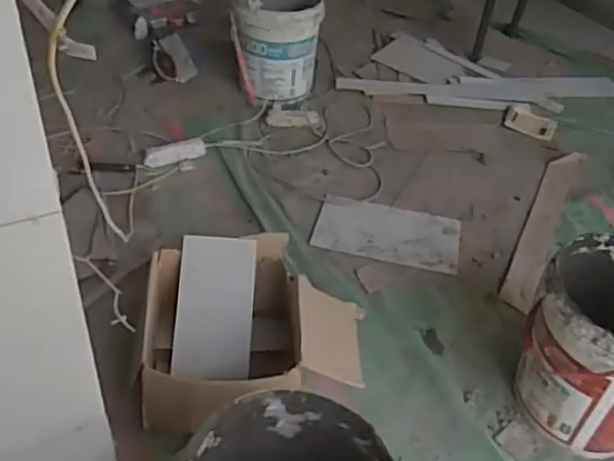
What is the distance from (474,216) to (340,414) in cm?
105.7

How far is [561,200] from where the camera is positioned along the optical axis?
1936mm

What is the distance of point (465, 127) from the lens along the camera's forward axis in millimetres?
2212

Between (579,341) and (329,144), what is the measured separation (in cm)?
115.6

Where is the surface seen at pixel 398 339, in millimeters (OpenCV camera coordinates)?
(217, 252, 1510)

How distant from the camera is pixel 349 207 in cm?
183.4

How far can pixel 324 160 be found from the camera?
202.8 centimetres

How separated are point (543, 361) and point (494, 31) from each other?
70.17 inches

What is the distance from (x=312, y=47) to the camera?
2.147 metres

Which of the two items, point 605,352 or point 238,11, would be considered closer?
point 605,352

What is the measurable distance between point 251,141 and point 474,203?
0.742 metres

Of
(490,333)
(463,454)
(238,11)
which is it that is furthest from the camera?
(238,11)

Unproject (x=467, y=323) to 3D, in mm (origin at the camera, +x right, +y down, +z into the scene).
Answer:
(394, 223, 1553)

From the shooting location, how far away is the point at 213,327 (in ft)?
4.616

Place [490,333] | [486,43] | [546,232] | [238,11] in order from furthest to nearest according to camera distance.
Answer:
[486,43] → [238,11] → [546,232] → [490,333]

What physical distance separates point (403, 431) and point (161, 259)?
63.1 cm

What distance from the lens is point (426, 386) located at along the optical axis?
142.7cm

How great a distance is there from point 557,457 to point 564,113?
54.84 inches

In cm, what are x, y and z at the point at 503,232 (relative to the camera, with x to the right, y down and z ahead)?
(57.4, 0.2, 182.9)

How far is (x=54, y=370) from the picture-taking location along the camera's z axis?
0.913 m

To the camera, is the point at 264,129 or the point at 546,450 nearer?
the point at 546,450

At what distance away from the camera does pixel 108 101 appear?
2.155 meters

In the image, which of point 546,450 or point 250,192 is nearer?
point 546,450
